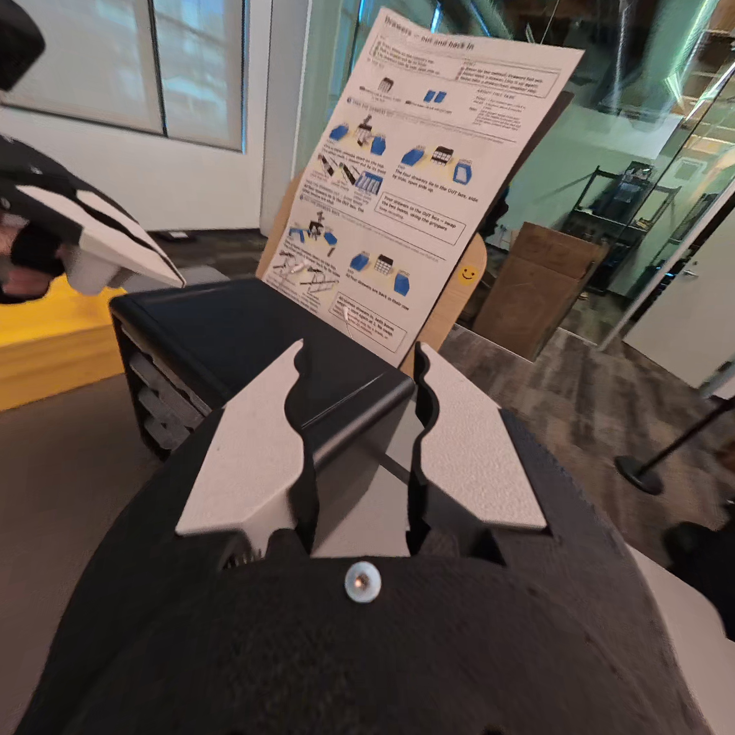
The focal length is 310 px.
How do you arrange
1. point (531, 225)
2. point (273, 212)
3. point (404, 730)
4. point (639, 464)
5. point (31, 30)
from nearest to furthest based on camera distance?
point (404, 730) < point (31, 30) < point (639, 464) < point (531, 225) < point (273, 212)

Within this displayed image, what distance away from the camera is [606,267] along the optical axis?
4912 mm

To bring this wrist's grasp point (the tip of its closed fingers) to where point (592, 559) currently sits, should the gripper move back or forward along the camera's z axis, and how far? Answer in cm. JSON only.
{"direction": "back", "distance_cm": 9.7}

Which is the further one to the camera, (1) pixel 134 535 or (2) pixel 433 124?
(2) pixel 433 124

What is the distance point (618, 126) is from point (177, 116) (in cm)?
549.6

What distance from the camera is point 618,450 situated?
1913mm

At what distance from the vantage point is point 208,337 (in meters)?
0.276

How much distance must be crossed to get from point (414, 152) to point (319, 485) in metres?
0.423

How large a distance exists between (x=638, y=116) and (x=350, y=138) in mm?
6015

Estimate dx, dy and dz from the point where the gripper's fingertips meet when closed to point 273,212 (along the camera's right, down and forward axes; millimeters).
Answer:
(-1020, -1664, 3187)

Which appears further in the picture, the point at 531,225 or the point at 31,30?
the point at 531,225

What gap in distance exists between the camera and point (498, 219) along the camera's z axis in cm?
470.5

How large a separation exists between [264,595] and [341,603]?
12 millimetres

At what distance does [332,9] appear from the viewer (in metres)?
2.640

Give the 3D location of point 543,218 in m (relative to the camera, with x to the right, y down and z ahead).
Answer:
(2.851, -2.422, 4.997)

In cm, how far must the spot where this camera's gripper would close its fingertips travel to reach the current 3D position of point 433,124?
40.0

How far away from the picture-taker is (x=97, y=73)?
2.037 metres

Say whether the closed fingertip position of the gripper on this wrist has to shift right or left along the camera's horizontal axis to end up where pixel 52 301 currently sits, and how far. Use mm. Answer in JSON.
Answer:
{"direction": "left", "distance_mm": 529}

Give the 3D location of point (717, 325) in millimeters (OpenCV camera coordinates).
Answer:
(3352, -405, 2953)

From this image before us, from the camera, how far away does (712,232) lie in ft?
10.144

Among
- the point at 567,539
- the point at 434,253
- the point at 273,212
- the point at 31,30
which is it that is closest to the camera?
the point at 567,539

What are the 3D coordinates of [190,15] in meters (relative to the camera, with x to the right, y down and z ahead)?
(-1.294, -2.569, 2.253)

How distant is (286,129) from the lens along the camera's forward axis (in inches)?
113.41

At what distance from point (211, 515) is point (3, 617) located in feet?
1.232

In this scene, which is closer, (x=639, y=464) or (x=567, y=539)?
(x=567, y=539)

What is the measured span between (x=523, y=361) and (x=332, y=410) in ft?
8.853

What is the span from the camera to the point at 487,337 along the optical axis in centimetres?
273.7
